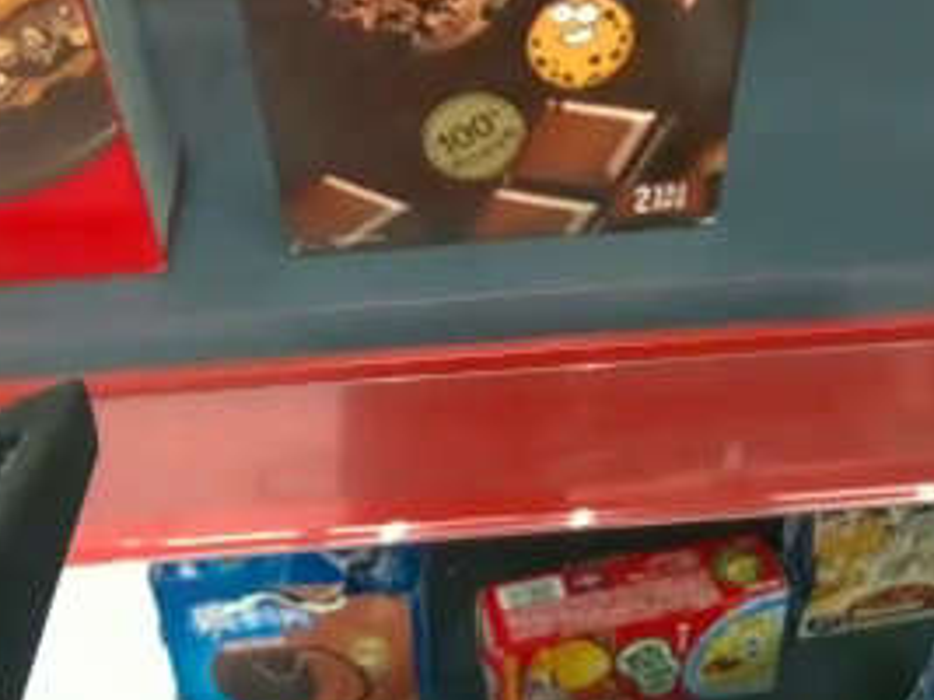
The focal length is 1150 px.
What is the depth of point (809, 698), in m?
0.590
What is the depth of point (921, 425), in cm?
23.5
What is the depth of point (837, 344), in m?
0.228
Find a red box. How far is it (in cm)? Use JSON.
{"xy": [624, 638], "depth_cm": 54.5}
